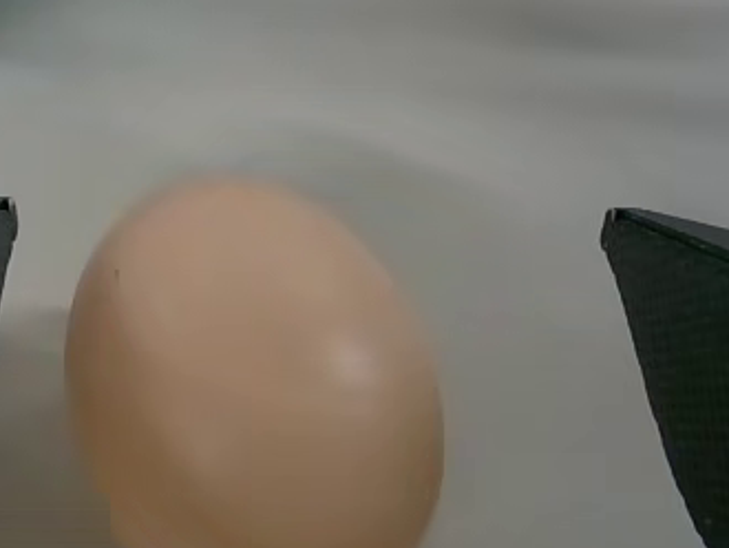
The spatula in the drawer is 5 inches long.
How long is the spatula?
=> 5 inches.
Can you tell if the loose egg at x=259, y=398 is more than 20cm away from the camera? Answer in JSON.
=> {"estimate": false}
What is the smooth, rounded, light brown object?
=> It looks like a brown egg.
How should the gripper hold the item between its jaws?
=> Gently, with very light force.
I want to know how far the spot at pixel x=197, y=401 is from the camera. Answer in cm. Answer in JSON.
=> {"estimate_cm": 8.5}
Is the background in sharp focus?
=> No, it's blurry.
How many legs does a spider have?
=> A spider has eight legs.
